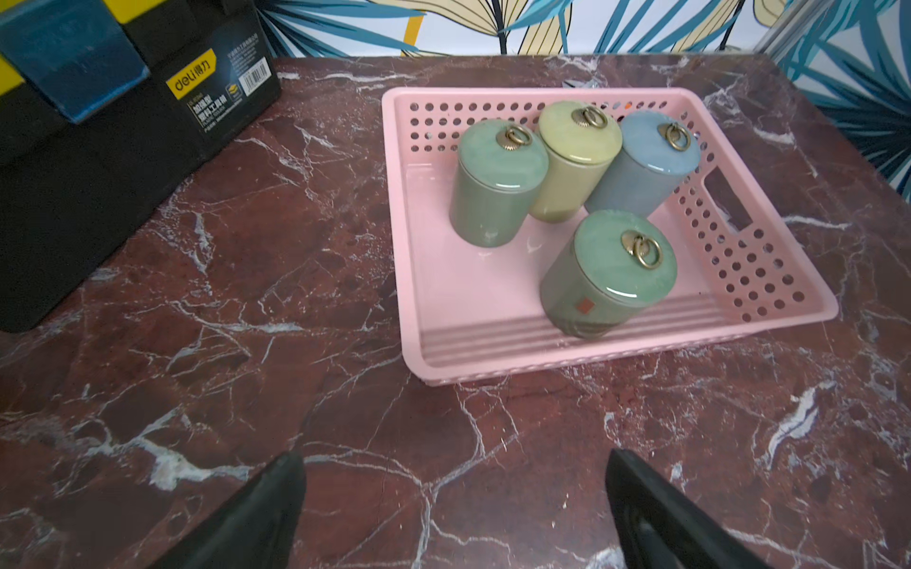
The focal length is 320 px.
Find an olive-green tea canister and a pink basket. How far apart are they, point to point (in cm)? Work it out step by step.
Olive-green tea canister: pixel (612, 273), depth ~ 23.0 cm
Pink basket: pixel (478, 330), depth ~ 29.5 cm
Gap across the image ~ 10.3 cm
Depth gap = 29.5 - 23.0 = 6.5 cm
Distance = sqrt(gap across the image**2 + depth gap**2) = sqrt(10.3**2 + 6.5**2) = 12.2 cm
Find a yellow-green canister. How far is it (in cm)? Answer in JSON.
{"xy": [580, 133], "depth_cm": 28.3}
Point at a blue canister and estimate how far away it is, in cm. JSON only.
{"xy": [656, 159], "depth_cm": 28.9}
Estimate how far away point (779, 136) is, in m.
0.48
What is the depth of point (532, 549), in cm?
23.1
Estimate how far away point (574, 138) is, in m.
0.28
